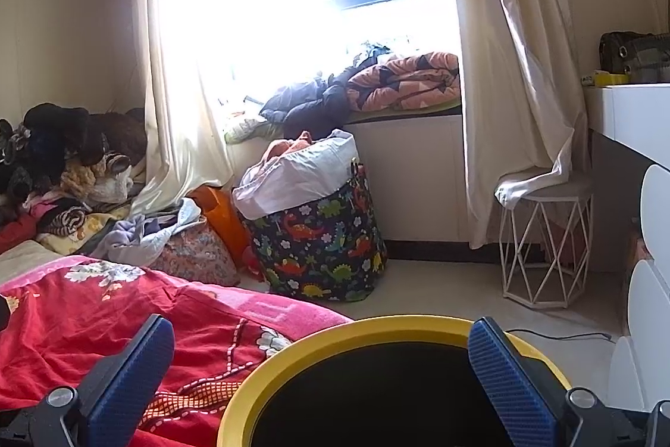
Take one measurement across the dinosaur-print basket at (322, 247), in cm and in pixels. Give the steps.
Actual span ≈ 49.5 cm
Edges: (263, 272), (376, 222)
Span in the image = √((376 - 263)² + (272 - 222)²) = 124 px
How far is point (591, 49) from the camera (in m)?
0.951
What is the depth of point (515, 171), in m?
1.140
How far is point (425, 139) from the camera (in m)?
1.408
